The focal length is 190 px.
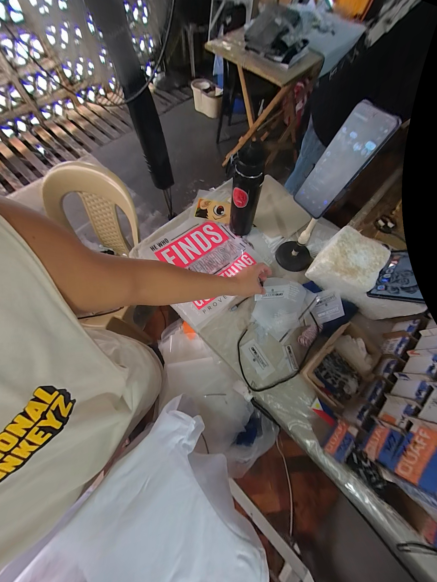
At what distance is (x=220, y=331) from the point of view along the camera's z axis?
0.539 metres

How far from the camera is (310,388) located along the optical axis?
0.491 metres

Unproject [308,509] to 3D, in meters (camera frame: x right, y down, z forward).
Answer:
(0.455, 1.101, 0.977)

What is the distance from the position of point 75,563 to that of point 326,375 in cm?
56.0

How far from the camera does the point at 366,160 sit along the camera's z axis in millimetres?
313

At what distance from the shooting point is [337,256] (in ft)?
1.633

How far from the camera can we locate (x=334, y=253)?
507 mm

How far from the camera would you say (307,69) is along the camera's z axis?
1085 millimetres

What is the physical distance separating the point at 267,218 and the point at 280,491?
1393mm

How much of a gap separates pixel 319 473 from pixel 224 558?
105.2 cm

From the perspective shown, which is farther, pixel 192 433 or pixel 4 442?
pixel 192 433

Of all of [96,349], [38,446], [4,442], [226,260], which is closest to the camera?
[4,442]

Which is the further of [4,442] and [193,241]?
[193,241]

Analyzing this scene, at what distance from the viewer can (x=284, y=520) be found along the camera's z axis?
101.2 cm

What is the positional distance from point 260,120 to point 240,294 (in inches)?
65.63

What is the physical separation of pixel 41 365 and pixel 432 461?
48.5 centimetres

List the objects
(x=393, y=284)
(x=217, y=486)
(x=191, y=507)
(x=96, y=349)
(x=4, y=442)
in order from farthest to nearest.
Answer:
(x=393, y=284) > (x=217, y=486) > (x=191, y=507) > (x=96, y=349) > (x=4, y=442)

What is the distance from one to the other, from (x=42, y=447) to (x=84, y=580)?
28.7 cm

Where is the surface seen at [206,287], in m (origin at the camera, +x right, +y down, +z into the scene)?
(-0.026, -0.008, 0.426)

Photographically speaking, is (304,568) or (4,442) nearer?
(4,442)

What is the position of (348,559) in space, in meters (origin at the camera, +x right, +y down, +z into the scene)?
(0.522, 1.075, 0.777)

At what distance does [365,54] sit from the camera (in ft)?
2.428

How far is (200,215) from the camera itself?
0.716 metres
